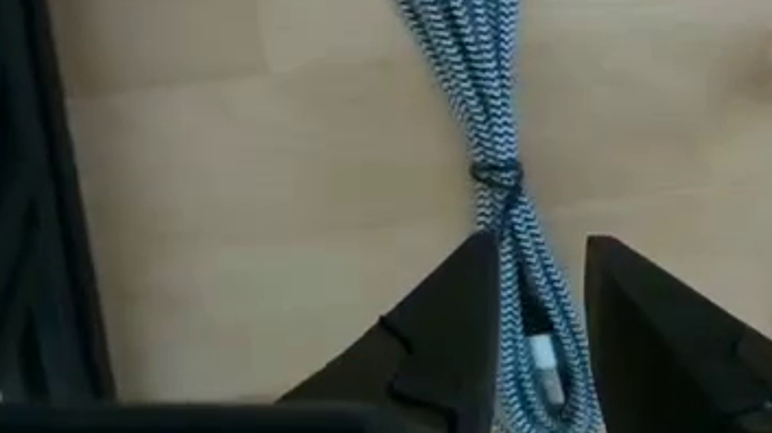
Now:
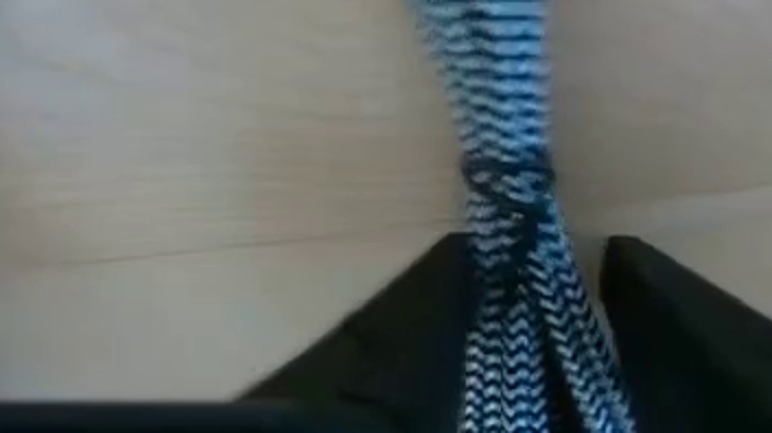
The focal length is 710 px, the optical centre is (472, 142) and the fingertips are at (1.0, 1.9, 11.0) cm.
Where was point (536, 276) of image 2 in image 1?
[516, 225]
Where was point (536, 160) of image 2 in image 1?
[514, 164]
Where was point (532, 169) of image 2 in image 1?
[512, 169]
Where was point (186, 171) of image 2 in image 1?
[311, 185]
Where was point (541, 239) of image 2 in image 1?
[518, 204]
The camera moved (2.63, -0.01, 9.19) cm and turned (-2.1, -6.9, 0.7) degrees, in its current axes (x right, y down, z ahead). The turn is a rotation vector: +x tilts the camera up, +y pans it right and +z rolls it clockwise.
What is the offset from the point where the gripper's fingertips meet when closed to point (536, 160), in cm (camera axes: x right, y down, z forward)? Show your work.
Match in image 1: (514, 164)
Lens distortion: small
Without the rotation = (514, 164) rotated by (2.1, 6.9, -0.7) degrees = (601, 137)
Shift in x = 601 - 536 = 65 px
Pixels from centre = 601 - 472 = 129 px
Depth = (focal length * move right - pixels from centre * move ahead) / shift = (710 * 2.63 - 129 * 9.19) / 65 = (1867.3 - 1185.51) / 65 = 681.79 / 65 = 10.5 cm
Right of the camera = (x - centre x) * depth / focal length = (536 - 472) * 10.5 / 710 = 0.9 cm
Down from the camera = (y - centre y) * depth / focal length = (160 - 142) * 10.5 / 710 = 0.3 cm
Offset = (right, down, depth) - fingertips = (0.9, 0.3, 10.5) - (1.0, 1.9, 11.0) = (-0.1, -1.6, -0.5) cm
Between the fingers? maybe
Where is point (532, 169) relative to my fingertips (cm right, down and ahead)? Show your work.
Match in image 1: (512, 169)
Lens distortion: small
Without the rotation = (512, 169) rotated by (2.1, 6.9, -0.7) degrees = (599, 142)
Shift in x = 599 - 532 = 67 px
Pixels from centre = 599 - 472 = 127 px
Depth = (focal length * move right - pixels from centre * move ahead) / shift = (710 * 2.63 - 127 * 9.19) / 67 = (1867.3 - 1167.13) / 67 = 700.17 / 67 = 10.5 cm
Right of the camera = (x - centre x) * depth / focal length = (532 - 472) * 10.5 / 710 = 0.9 cm
Down from the camera = (y - centre y) * depth / focal length = (169 - 142) * 10.5 / 710 = 0.4 cm
Offset = (right, down, depth) - fingertips = (0.9, 0.4, 10.5) - (1.0, 1.9, 11.0) = (-0.1, -1.5, -0.5) cm
Between the fingers? maybe
